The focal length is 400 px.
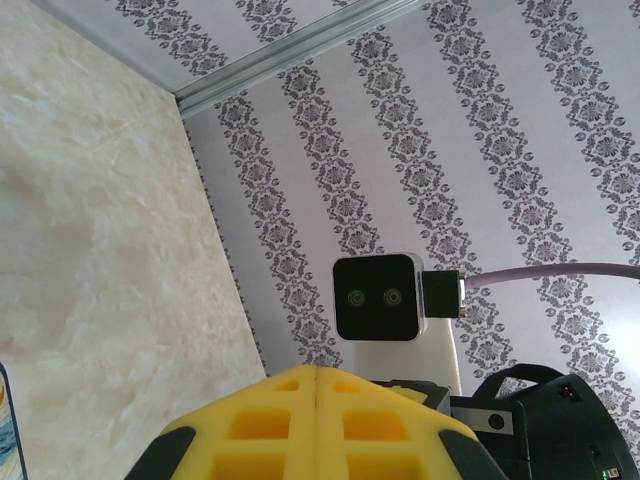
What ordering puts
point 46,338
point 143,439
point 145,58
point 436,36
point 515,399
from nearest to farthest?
point 515,399 → point 46,338 → point 143,439 → point 145,58 → point 436,36

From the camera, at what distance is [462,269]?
635mm

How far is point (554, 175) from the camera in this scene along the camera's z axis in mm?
606

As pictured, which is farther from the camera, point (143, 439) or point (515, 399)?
point (143, 439)

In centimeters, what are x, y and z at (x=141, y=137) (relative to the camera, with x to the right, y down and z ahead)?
(-22.8, -14.1, 52.0)

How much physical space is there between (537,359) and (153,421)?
55.8cm

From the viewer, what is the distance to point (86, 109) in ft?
1.41

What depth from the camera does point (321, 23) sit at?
2.190 feet

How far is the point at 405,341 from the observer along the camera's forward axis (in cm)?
18.3

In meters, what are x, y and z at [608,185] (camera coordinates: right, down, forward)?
(0.447, -0.087, 0.589)

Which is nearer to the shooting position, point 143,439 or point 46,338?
point 46,338

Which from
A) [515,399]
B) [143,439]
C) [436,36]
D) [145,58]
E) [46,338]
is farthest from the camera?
[436,36]

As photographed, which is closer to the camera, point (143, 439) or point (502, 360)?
point (143, 439)

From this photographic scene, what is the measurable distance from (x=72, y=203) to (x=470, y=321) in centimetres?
57.3

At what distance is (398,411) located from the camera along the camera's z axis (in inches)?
2.76

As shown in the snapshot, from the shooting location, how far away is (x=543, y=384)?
0.22m

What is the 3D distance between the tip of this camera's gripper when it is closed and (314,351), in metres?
0.61

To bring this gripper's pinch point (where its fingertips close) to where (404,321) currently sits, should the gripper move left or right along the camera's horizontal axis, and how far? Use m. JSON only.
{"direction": "right", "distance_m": 0.041}

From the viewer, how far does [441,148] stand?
64.6 cm

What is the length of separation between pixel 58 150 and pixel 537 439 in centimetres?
43.7

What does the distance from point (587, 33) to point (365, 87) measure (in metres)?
0.34

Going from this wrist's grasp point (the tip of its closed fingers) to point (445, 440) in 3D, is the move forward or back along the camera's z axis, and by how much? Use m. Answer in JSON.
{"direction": "back", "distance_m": 0.033}

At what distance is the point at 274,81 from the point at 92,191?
0.43 meters

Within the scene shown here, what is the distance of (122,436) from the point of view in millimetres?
322

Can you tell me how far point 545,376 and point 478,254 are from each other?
42.3cm

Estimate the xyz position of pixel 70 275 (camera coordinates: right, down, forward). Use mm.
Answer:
(-206, 27, 331)

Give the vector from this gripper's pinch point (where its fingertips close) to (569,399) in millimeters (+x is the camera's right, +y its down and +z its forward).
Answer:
(136, 49, 114)
